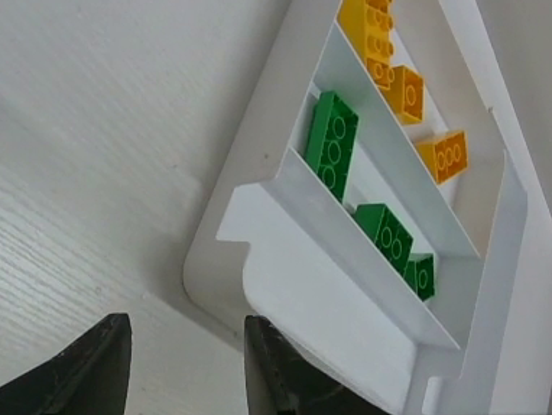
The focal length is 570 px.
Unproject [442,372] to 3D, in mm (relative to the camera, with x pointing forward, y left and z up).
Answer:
(433, -126, -125)

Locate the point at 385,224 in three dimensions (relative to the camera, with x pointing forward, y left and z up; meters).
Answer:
(0.370, -0.068, -0.012)

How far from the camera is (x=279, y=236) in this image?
1.031 feet

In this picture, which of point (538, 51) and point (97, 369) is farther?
point (538, 51)

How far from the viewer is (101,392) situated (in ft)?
0.34

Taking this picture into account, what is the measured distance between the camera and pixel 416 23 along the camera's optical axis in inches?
16.62

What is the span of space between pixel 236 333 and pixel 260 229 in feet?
0.18

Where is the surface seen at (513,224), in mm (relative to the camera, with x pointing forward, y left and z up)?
(550, -219, -18)

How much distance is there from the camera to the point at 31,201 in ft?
0.65

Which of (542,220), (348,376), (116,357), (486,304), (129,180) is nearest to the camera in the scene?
(116,357)

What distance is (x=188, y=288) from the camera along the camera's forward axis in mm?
255

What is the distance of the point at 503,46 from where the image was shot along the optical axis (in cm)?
63.9

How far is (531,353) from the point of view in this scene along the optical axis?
2.427 ft

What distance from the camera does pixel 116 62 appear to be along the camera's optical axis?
9.19 inches

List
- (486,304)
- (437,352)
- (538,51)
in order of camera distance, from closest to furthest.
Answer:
(437,352) < (486,304) < (538,51)

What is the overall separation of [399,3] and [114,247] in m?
0.28

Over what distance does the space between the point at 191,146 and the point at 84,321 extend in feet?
0.32

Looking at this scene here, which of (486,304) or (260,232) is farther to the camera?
(486,304)

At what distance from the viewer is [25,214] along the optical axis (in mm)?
197

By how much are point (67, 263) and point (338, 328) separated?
0.20m

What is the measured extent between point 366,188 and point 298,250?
86 millimetres

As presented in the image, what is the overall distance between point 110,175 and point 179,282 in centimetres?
6.0
